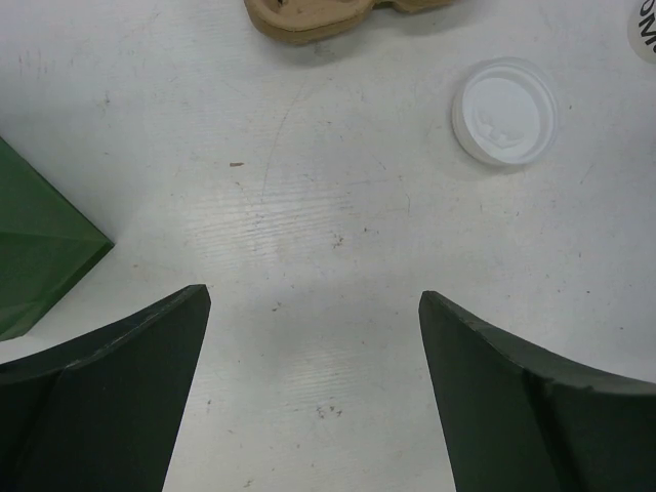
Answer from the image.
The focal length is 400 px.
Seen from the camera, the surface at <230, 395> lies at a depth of 349 millimeters.
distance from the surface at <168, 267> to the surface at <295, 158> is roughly 146 millimeters
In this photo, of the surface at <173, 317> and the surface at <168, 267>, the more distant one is the surface at <168, 267>.
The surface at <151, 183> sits 348 millimeters from the camera.
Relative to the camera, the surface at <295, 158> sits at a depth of 358 millimeters.
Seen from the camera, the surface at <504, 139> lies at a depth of 352 millimeters.
